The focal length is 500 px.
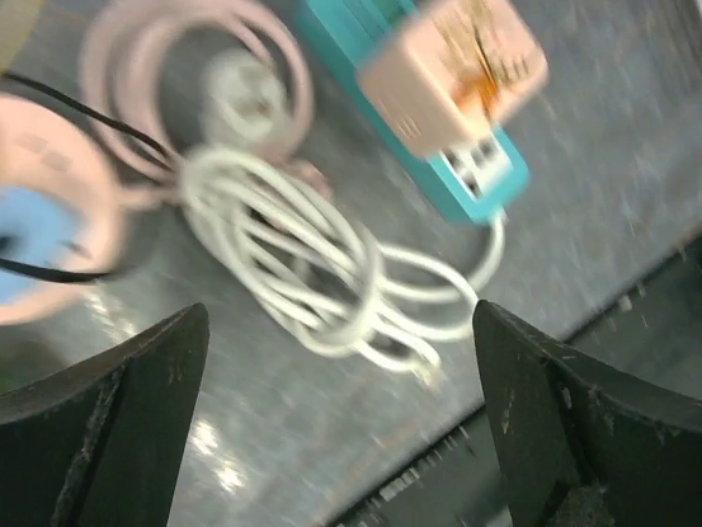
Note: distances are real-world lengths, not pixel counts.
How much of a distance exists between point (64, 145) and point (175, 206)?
61mm

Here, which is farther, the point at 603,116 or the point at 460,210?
the point at 603,116

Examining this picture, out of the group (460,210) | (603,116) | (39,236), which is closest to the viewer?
(39,236)

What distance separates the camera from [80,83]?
24.4 centimetres

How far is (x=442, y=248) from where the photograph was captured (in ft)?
1.020

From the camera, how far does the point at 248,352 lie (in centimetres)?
28.0

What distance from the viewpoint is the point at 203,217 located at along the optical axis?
23.9 centimetres

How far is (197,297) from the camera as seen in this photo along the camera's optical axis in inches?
10.60

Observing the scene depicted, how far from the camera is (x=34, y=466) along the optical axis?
6.5cm

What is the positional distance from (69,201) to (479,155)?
0.210 meters

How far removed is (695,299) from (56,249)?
415 millimetres

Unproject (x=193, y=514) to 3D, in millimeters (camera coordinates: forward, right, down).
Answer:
(277, -88, 140)

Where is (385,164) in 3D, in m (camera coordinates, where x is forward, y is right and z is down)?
(0.296, 0.020, -0.059)

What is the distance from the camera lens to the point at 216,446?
0.913 ft

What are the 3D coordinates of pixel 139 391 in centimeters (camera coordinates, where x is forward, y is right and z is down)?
(9.8, -4.2, 2.5)

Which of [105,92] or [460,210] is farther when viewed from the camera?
[460,210]

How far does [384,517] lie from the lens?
0.311 metres

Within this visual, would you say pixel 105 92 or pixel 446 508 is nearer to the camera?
pixel 105 92

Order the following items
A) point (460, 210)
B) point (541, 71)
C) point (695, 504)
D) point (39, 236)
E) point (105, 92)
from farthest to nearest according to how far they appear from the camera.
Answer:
point (460, 210) > point (105, 92) > point (541, 71) > point (39, 236) > point (695, 504)

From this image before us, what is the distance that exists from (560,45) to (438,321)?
0.657ft

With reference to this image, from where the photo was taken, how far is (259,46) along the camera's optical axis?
0.864ft

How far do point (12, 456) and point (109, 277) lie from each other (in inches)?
8.26

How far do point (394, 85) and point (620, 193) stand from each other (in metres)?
0.215
